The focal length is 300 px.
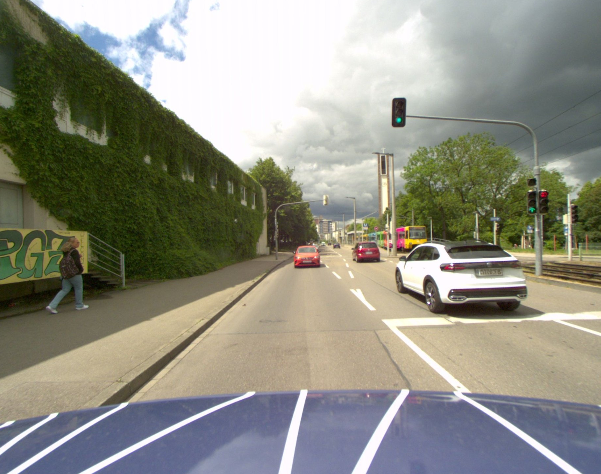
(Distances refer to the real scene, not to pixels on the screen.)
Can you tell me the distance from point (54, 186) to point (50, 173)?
40 cm

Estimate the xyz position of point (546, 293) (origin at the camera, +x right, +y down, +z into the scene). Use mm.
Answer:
(3820, 884, 4580)

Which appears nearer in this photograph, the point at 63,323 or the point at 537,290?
the point at 537,290

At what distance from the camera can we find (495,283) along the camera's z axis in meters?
4.69

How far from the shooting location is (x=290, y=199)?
44.9 metres

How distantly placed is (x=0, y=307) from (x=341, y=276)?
11.8 m

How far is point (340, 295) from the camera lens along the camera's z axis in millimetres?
9511

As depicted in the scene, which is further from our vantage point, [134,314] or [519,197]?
[519,197]

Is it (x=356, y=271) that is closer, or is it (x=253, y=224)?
(x=356, y=271)

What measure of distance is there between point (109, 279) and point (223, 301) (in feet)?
17.9

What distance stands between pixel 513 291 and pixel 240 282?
1030cm

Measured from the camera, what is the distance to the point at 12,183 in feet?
26.3

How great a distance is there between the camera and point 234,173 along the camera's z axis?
82.5 ft

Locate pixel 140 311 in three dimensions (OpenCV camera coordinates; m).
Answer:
(-3.94, 1.85, 7.43)

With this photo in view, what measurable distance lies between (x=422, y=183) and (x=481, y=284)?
4632cm

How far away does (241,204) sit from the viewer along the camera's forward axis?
26858 mm

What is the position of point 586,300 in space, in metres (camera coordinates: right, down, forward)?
(7.13, 1.60, 7.33)

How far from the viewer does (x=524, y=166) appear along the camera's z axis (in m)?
44.3

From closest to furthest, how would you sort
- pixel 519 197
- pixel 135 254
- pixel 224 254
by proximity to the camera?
pixel 135 254
pixel 224 254
pixel 519 197

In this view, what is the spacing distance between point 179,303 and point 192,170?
11.7 metres

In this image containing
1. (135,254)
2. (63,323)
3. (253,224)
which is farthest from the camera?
(253,224)

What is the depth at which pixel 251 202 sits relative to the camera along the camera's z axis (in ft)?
102

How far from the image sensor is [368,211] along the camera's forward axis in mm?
54839
